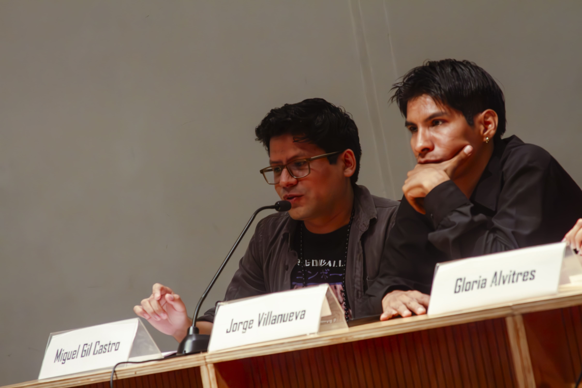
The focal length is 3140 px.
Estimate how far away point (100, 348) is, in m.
5.860
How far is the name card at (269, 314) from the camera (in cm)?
565.1
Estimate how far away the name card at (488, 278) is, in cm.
551.8
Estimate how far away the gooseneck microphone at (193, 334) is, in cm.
584.1
